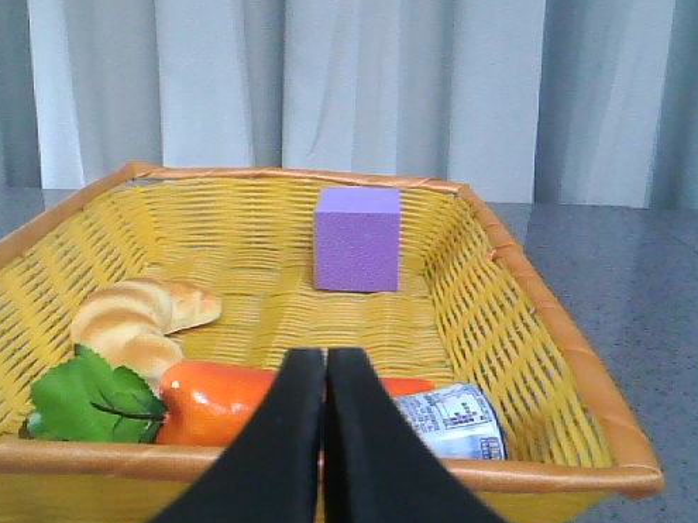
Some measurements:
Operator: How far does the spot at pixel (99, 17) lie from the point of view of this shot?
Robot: About 672 millimetres
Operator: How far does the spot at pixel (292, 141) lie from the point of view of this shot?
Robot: About 693 millimetres
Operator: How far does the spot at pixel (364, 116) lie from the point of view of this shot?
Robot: About 686 millimetres
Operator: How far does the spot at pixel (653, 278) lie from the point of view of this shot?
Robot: About 559 millimetres
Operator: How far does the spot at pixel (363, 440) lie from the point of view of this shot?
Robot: About 84 millimetres
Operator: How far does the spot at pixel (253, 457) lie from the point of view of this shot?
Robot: About 79 millimetres
